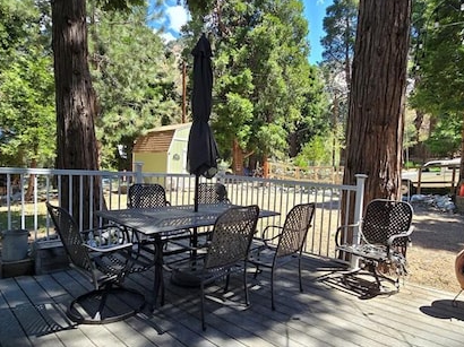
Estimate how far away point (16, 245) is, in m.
3.393
